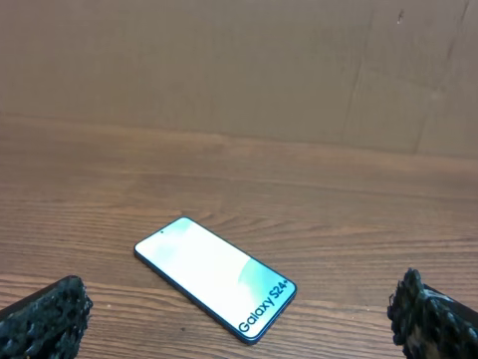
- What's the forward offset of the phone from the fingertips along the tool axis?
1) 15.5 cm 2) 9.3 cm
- 1)
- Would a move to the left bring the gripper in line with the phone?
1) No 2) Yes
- 2)
